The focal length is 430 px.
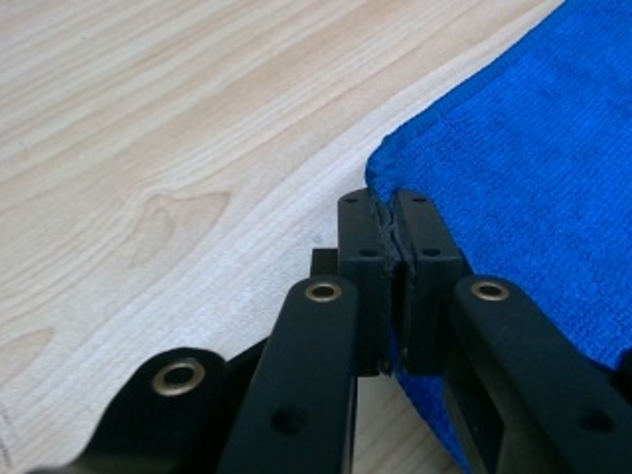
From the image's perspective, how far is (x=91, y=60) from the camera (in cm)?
18.4

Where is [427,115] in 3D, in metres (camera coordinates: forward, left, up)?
(0.146, -0.039, 0.042)

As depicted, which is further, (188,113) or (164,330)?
(188,113)

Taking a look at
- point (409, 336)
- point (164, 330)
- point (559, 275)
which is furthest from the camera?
point (164, 330)

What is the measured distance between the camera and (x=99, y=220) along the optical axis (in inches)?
5.91

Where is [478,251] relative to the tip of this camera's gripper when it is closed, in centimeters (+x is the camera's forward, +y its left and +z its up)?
(0.7, -2.6, -0.2)

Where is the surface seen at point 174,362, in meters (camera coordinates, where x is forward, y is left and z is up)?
(0.066, 0.021, -0.019)

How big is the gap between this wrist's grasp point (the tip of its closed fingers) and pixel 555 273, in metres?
0.046

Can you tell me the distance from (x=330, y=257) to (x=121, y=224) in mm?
86

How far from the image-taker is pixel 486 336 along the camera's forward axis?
6.3 centimetres

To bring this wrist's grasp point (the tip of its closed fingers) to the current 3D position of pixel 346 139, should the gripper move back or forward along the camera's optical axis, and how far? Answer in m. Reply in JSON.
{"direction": "forward", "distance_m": 0.042}

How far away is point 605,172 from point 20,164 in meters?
0.201

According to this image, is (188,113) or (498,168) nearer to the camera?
(498,168)

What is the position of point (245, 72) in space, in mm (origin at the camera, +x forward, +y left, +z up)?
(171, 27, 65)

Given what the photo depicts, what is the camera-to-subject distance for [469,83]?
0.153m

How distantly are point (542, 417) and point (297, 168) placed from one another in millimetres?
115

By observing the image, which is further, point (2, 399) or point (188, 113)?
point (188, 113)

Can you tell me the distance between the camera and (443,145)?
13.9cm

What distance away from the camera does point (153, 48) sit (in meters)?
0.182

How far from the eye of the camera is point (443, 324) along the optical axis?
0.273 feet

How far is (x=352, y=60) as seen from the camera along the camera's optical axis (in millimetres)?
167

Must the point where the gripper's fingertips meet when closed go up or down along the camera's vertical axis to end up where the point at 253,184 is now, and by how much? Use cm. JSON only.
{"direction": "up", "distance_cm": 2.0}

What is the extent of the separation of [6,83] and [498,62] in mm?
195

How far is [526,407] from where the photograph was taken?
51 mm

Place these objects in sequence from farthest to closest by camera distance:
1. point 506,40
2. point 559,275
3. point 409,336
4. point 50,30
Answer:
1. point 50,30
2. point 506,40
3. point 559,275
4. point 409,336

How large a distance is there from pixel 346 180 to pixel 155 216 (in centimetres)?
6.5
